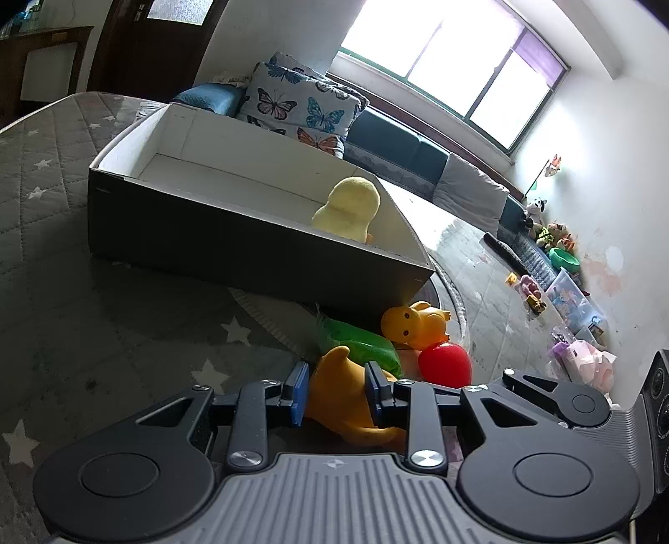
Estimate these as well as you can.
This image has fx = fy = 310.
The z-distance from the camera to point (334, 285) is 23.7 centimetres.
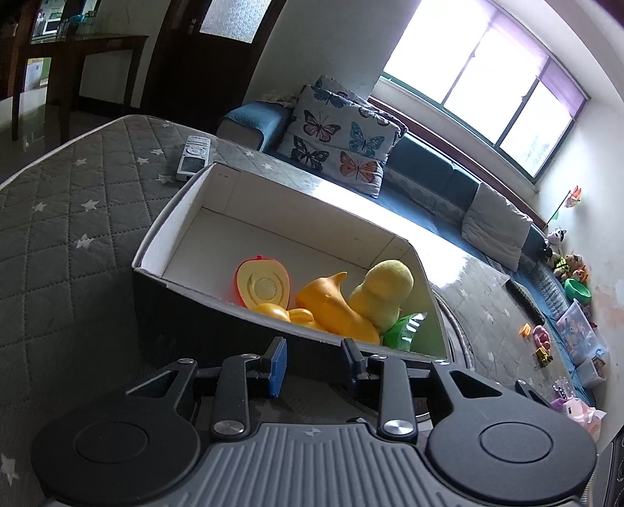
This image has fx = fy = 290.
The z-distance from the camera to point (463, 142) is 210.2 centimetres.
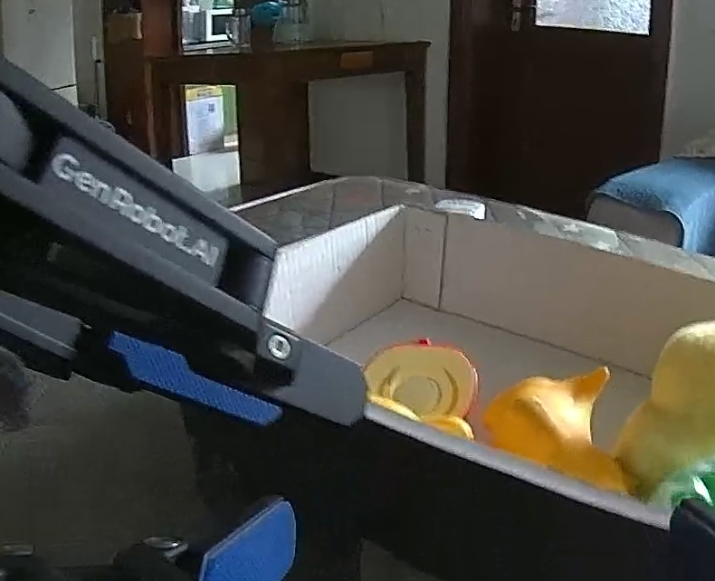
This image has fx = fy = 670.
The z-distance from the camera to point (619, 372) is 34.4 centimetres.
